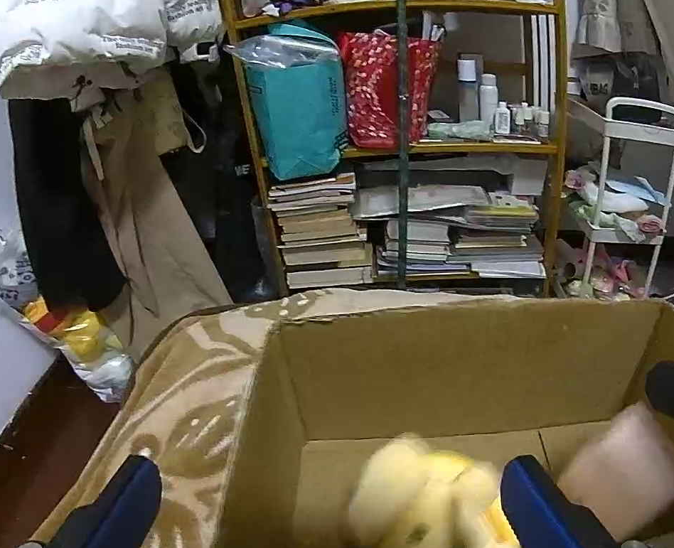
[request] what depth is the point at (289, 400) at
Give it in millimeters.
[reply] About 252 millimeters
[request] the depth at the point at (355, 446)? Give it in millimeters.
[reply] About 281 millimeters
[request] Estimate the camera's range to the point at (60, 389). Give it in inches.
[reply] About 38.8 inches
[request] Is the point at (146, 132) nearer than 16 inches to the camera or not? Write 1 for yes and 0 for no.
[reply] 0
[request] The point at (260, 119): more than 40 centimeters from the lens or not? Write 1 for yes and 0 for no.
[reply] 1
